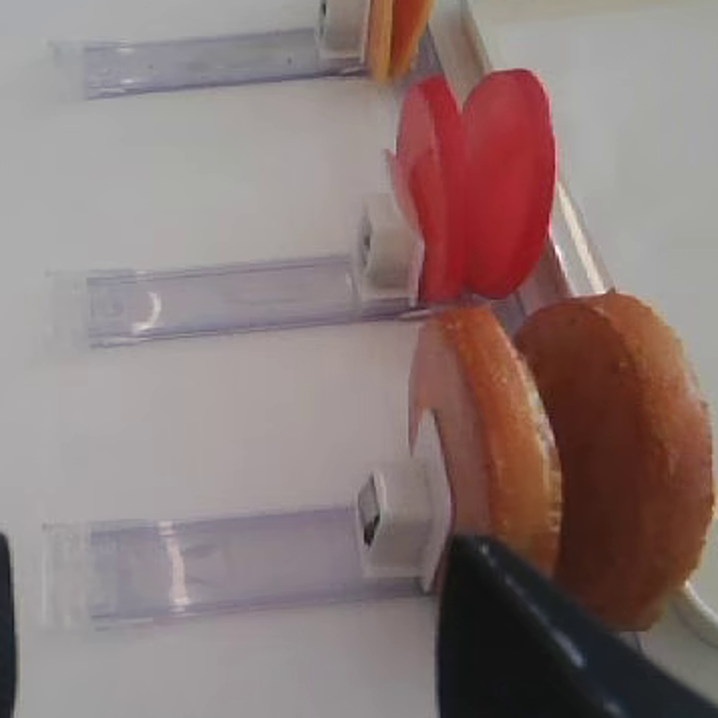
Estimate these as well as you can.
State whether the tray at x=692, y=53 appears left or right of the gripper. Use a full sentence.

In this image, the tray sits on the gripper's right.

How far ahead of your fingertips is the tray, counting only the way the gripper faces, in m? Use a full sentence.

Along where the gripper points, the separation between its tips and the tray is 0.38 m.

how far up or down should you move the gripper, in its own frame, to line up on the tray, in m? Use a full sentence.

In the end effector frame, the vertical misalignment between the approach axis and the tray is 0.03 m up.

